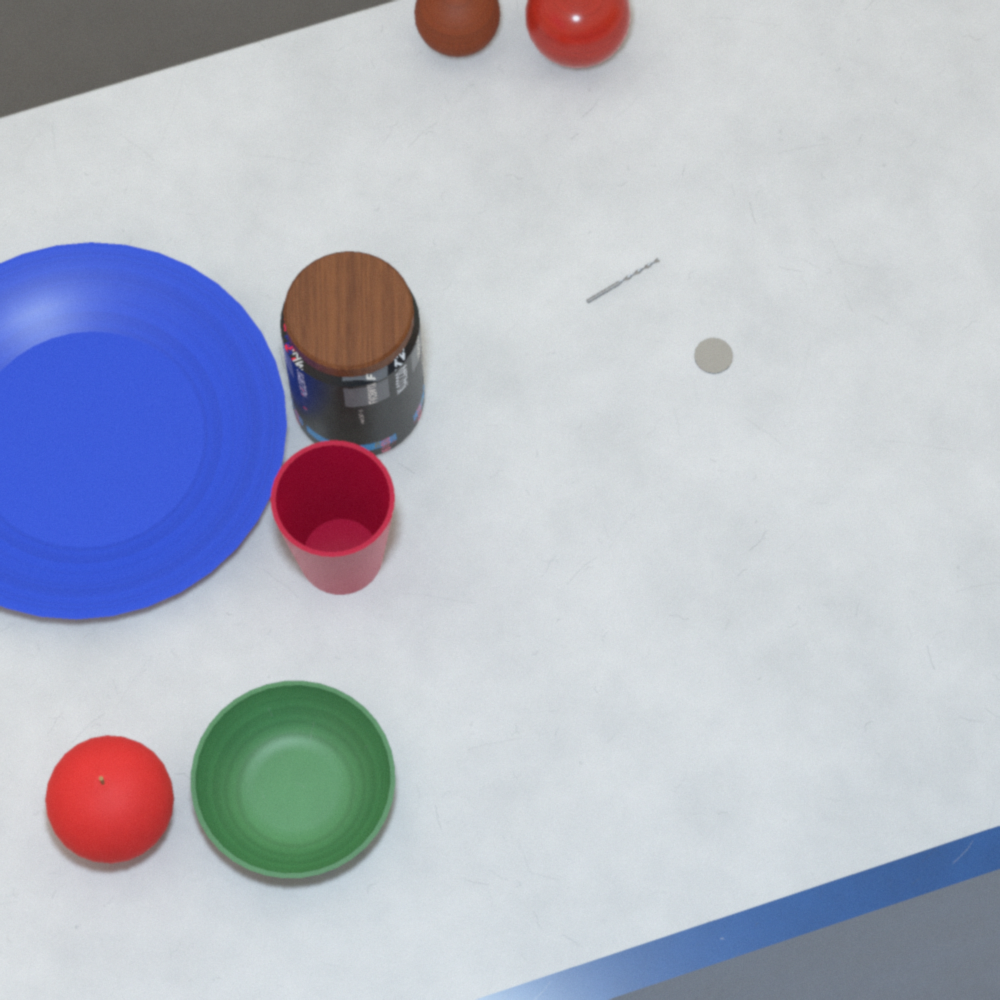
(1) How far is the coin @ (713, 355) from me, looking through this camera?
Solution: 2.13 m
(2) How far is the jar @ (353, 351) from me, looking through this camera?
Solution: 1.98 m
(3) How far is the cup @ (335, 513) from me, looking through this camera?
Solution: 2.08 m
